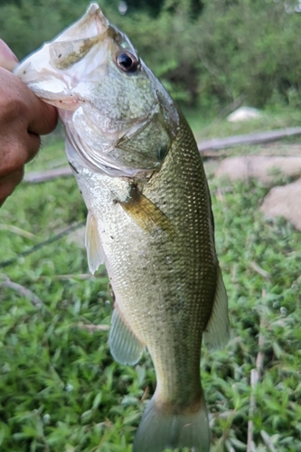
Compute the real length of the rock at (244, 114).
I'd say 0.18 metres.
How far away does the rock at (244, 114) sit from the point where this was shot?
Somewhere near 3.21 metres.
